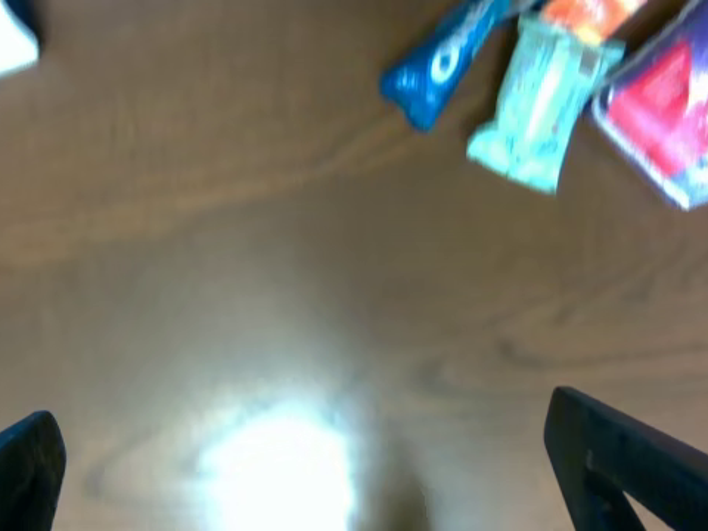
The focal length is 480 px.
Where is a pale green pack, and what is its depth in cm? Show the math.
Position in the image: (518, 145)
Edges: (512, 179), (572, 35)
Apparent size = √((572 − 512)² + (179 − 35)²) = 156 px
Real size ≈ 12.2 cm
Depth = focal length × real size ÷ apparent size = 480 × 12.2 ÷ 156 = 37.5 cm
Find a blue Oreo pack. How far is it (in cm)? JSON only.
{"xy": [419, 81], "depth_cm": 39.3}
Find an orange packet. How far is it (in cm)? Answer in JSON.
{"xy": [590, 28], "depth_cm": 38.6}
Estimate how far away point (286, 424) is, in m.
0.444
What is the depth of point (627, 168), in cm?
41.4
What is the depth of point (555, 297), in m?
0.422
